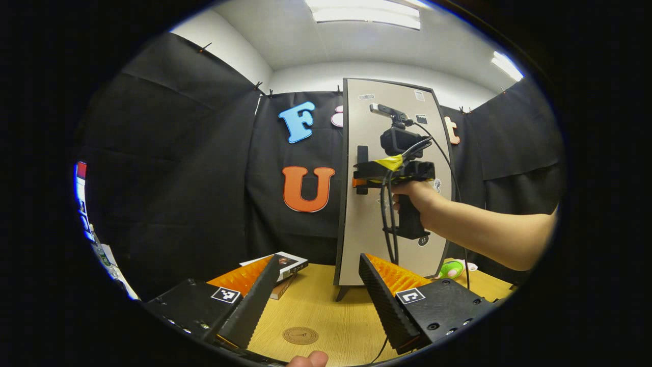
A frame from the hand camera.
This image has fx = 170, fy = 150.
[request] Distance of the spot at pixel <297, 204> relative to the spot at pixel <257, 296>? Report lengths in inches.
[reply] A string stretched from the spot at pixel <257, 296> to the spot at pixel <297, 204> would measure 32.4 inches.
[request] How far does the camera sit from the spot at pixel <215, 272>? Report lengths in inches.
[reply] The photo places the spot at pixel <215, 272> at a depth of 26.5 inches.
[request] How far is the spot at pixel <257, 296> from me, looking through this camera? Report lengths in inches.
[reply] From the look of it, the spot at pixel <257, 296> is 3.2 inches from the camera.
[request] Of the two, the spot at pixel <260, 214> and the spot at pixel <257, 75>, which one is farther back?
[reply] In this photo, of the spot at pixel <260, 214> and the spot at pixel <257, 75>, the more distant one is the spot at pixel <257, 75>.
